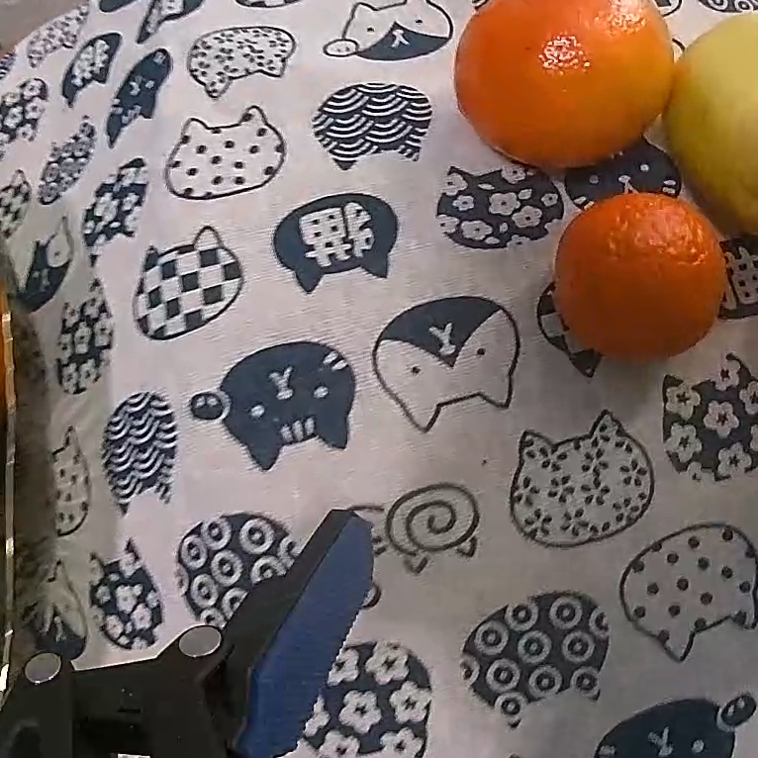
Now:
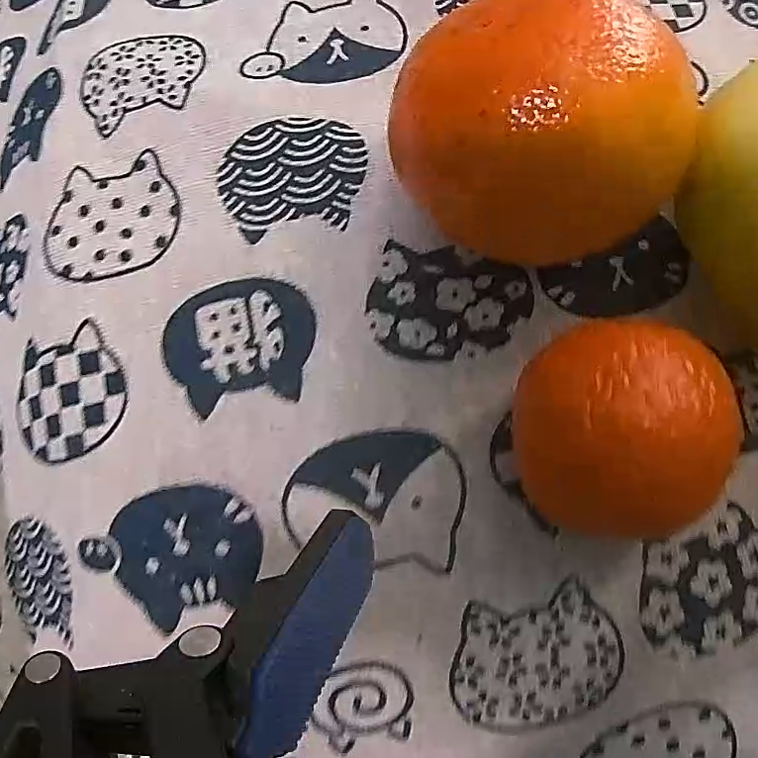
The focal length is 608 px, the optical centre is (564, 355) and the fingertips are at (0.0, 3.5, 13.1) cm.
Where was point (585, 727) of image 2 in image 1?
[626, 545]
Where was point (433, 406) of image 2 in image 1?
[492, 279]
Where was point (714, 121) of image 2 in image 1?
[685, 63]
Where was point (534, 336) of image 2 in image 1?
[565, 223]
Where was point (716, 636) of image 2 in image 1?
[730, 464]
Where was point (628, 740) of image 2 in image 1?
[664, 558]
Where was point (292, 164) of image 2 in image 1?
[373, 115]
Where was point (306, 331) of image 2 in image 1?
[390, 230]
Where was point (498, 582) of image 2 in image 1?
[547, 413]
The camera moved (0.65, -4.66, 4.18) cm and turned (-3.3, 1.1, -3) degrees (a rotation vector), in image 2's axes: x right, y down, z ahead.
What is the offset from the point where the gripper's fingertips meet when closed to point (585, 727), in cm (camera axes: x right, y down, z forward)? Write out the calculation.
Same point in image 1: (626, 545)
Lens distortion: too large to triangulate
Depth by eye: about 13.0 cm
Right of the camera: about 0.5 cm
Down from the camera: about 9.2 cm
Offset = (right, down, depth) - fingertips = (0.5, 9.2, 13.0) - (0.0, 3.5, 13.1) = (0.5, 5.7, -0.1) cm
Between the fingers? no
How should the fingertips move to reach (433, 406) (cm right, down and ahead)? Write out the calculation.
Same point in image 1: (492, 279)
Lens distortion: small
With the camera's turn undone = (492, 279) rotated by (3.3, -1.1, 3) degrees = (484, 239)
Parallax in y = 239 - 406 = -167 px
Pixels from centre = 239 - 355 = -116 px
Depth = (focal length * move down - pixels from centre * move ahead) / parallax = (608 * (-4.66) - (-116) * 4.18) / (-167) = (-2833.28 - (-484.88)) / (-167) = -2348.4 / (-167) = 14.1 cm
Right of the camera = (x - centre x) * depth / focal length = (433 - 564) * 14.1 / 608 = -3.0 cm
Down from the camera = (y - centre y) * depth / focal length = (406 - 355) * 14.1 / 608 = 1.2 cm
Offset = (right, down, depth) - fingertips = (-3.0, 1.2, 14.1) - (0.0, 3.5, 13.1) = (-3.0, -2.3, 1.0) cm
Between the fingers? no
